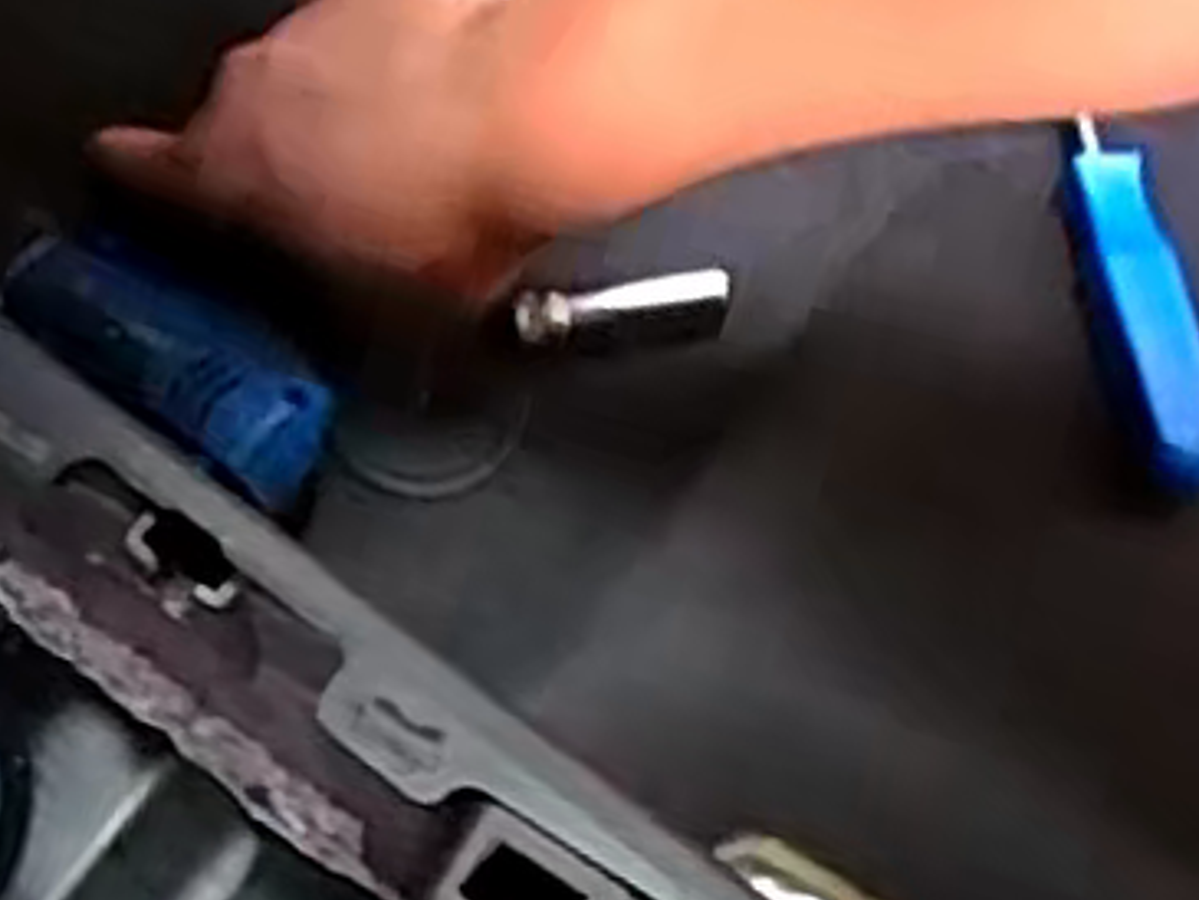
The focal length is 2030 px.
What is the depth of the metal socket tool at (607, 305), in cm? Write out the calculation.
Edge pixels: (511, 329), (731, 300)
Actual size across the line of sight ~ 6.7 cm
Size in the image = sqrt((731 - 511)**2 + (329 - 300)**2) = 222 px
Depth = focal length * actual size / size in the image = 2030 * 6.7 / 222 = 61.3 cm
